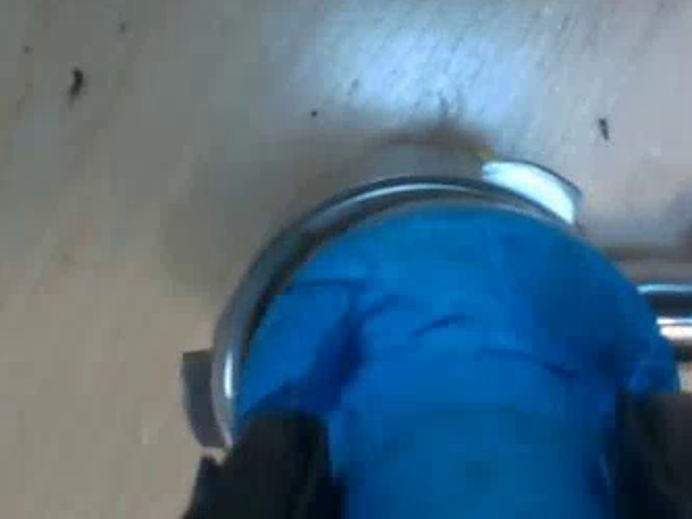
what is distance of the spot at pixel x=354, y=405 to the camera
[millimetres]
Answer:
119mm.
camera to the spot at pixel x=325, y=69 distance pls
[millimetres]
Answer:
202mm.
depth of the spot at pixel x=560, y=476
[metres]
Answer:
0.099m.
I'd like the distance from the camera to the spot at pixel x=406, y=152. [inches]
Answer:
8.0in.
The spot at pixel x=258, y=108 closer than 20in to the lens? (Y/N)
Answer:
Y.
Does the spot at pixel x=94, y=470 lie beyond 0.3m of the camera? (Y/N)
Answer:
N.
